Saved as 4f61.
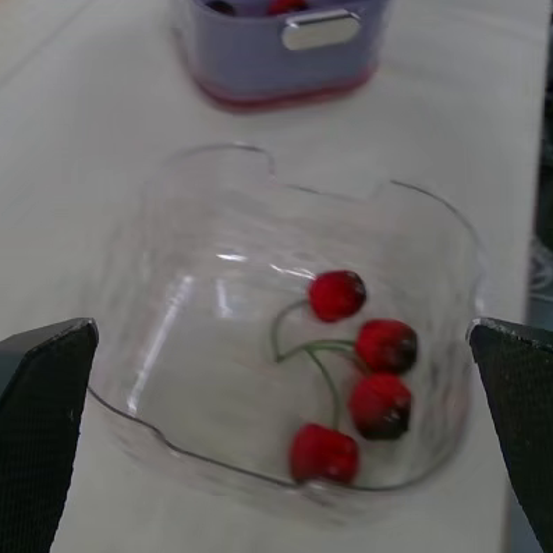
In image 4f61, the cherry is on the right.
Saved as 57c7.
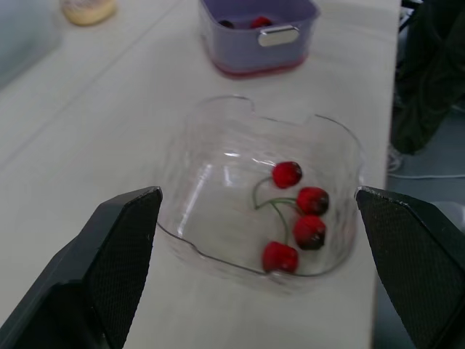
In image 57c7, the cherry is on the right.
